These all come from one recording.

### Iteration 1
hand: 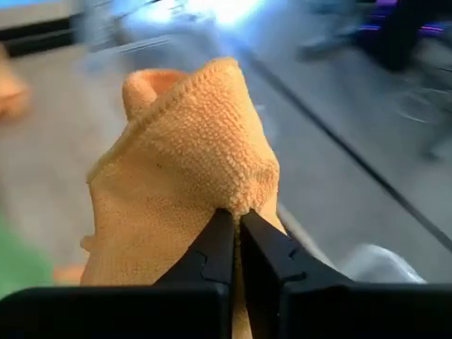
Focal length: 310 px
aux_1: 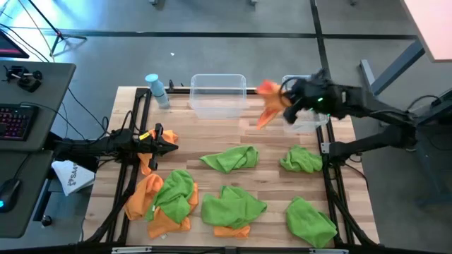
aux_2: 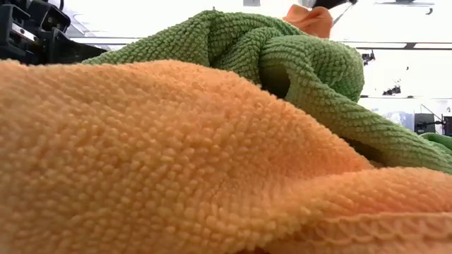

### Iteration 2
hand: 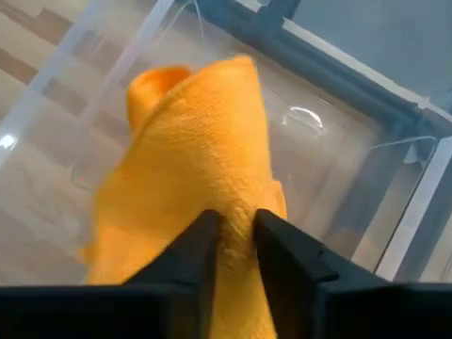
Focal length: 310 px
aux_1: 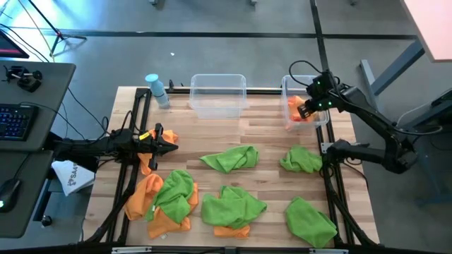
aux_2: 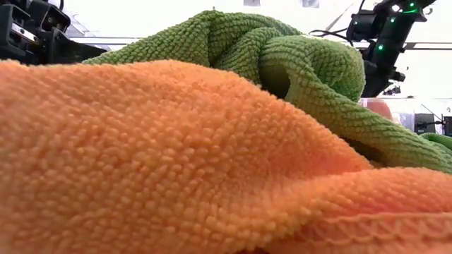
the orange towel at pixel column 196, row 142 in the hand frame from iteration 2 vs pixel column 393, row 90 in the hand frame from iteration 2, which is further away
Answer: pixel column 393, row 90 in the hand frame from iteration 2
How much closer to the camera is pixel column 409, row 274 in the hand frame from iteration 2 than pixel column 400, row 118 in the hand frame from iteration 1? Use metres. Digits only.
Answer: 2.07
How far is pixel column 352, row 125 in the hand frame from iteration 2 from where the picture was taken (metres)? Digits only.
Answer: 0.28
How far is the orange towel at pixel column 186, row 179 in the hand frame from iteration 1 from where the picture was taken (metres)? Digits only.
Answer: 0.11
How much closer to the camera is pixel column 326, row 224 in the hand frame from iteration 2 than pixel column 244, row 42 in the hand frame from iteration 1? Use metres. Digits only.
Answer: 2.21
